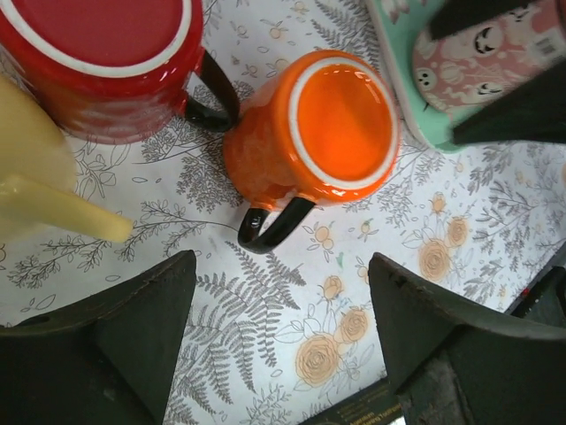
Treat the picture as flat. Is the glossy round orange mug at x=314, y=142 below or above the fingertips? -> Above
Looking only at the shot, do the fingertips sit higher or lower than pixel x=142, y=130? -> Lower
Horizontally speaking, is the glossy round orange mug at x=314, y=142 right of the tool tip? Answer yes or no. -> Yes
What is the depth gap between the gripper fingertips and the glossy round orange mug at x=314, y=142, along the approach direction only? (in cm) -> 6.0
